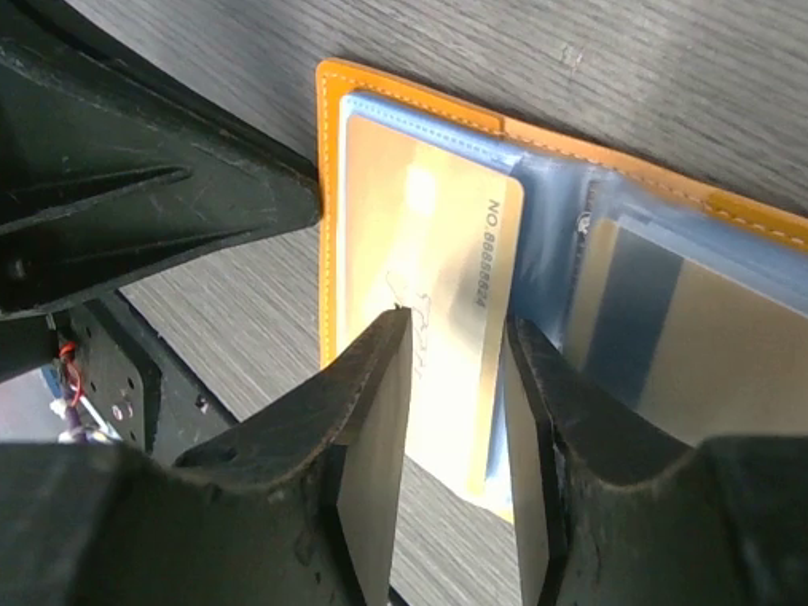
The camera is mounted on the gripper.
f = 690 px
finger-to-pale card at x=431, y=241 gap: 2.0 cm
